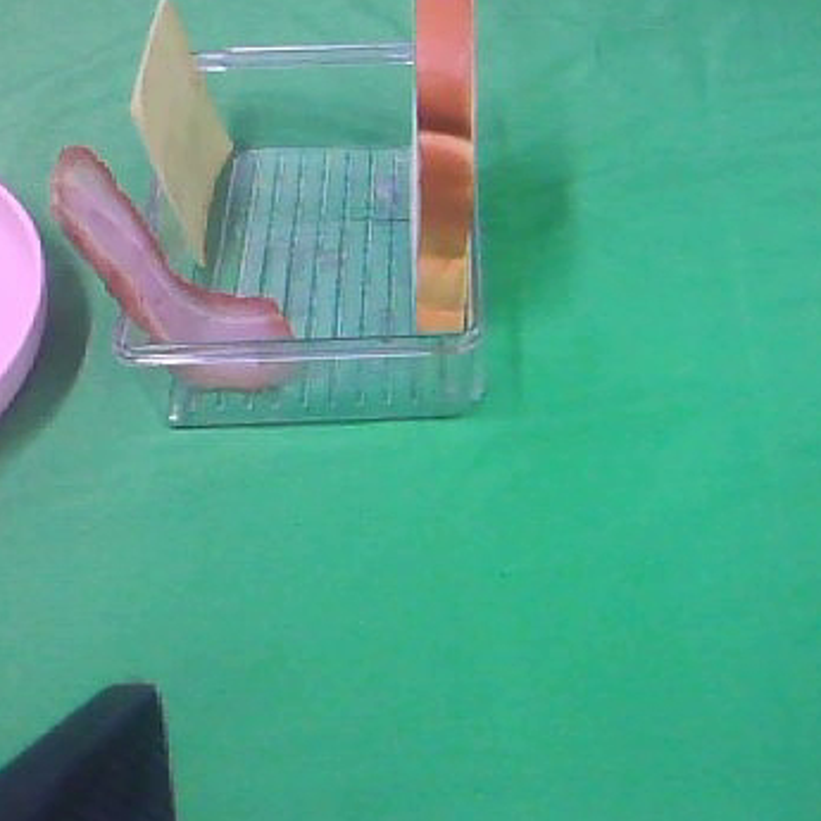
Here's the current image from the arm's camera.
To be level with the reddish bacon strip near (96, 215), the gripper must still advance 32.0 centimetres.
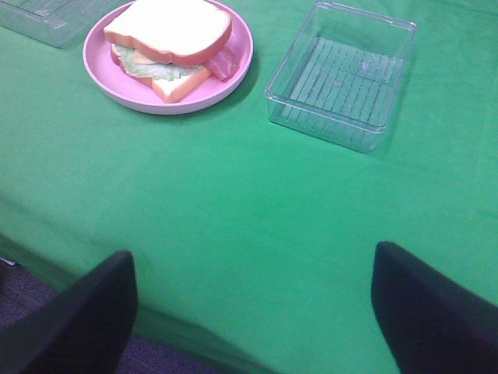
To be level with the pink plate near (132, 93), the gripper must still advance 36.4 centimetres.
